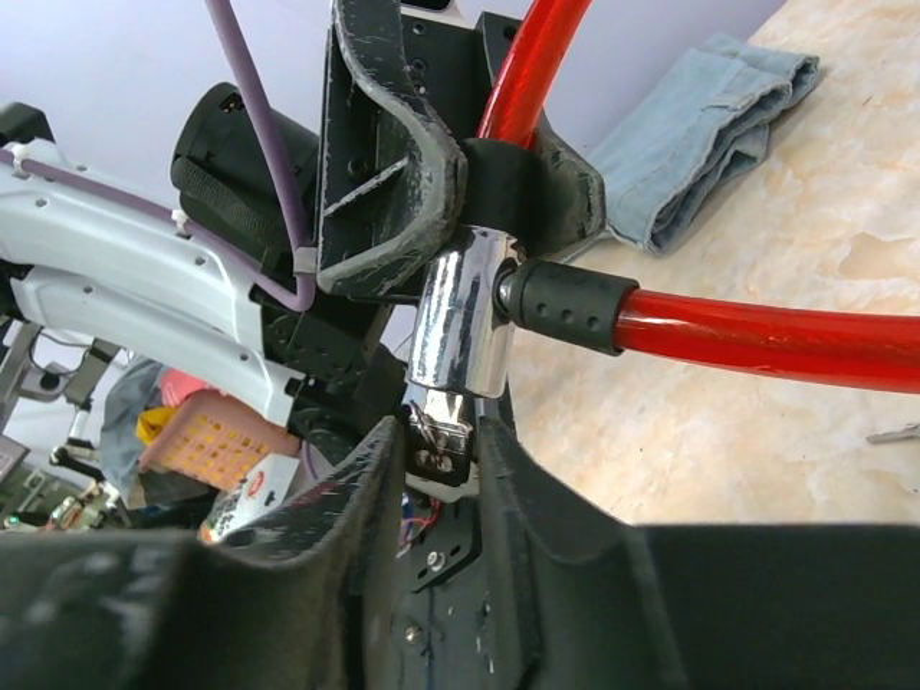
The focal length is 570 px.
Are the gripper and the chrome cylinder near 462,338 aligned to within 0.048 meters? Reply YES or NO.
YES.
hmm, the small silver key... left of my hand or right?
Right.
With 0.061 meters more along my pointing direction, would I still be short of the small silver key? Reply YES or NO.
NO.
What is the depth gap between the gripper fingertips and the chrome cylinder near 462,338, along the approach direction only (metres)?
0.007 meters.
